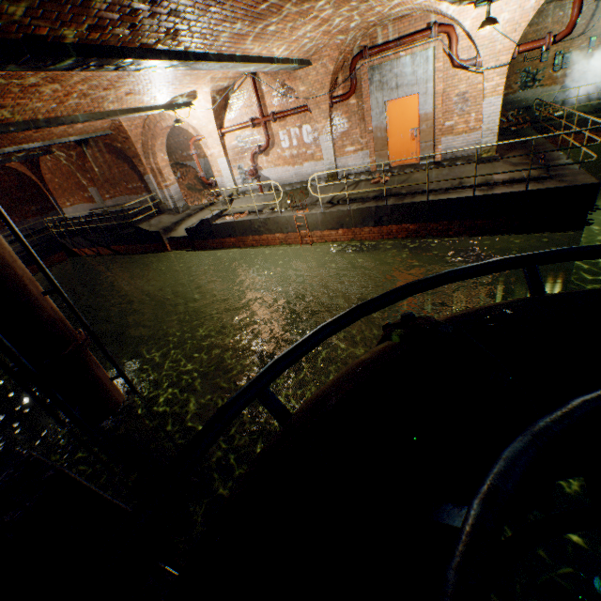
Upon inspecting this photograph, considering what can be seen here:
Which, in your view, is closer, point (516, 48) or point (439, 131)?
point (516, 48)

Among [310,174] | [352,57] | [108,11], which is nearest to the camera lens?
[108,11]

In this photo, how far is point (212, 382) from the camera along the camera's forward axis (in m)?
12.5

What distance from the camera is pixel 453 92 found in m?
9.38

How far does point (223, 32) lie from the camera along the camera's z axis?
16.7 feet

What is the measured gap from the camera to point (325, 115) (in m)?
10.9

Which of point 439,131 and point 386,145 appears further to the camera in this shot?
point 386,145

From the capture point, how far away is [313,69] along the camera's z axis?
380 inches

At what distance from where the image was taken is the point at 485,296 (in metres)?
10.3

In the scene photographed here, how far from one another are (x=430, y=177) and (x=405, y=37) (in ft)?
13.6

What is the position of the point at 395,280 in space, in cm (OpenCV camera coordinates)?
(359, -76, 1131)

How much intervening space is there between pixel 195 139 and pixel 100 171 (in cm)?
767

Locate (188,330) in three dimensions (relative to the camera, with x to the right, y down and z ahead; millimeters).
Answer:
(-5917, 1560, 15844)

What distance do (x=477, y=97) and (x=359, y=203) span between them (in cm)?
459

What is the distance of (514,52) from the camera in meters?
8.21

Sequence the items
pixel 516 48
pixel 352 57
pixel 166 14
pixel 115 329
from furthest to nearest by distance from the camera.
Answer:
pixel 115 329, pixel 352 57, pixel 516 48, pixel 166 14

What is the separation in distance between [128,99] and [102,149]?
9.70m

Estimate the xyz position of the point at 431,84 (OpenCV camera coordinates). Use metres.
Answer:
(4.10, -6.77, 9.40)

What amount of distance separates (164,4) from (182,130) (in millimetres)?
17598

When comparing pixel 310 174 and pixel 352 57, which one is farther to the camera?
pixel 310 174

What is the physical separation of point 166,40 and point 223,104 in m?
8.87

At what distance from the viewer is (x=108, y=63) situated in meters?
4.10

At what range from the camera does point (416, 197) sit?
9836mm
